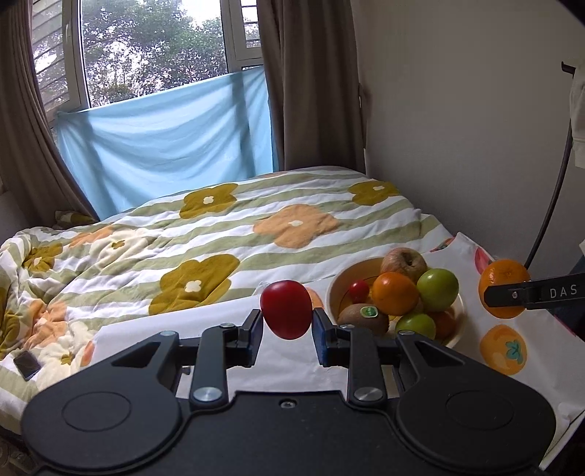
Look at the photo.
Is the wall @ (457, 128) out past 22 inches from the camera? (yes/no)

yes

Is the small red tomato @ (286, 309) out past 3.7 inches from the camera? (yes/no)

yes

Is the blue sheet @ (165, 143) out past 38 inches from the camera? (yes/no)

yes

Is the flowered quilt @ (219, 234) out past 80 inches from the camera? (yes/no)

no

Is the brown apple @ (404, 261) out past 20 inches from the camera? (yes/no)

no

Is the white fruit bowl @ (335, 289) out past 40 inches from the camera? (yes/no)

no

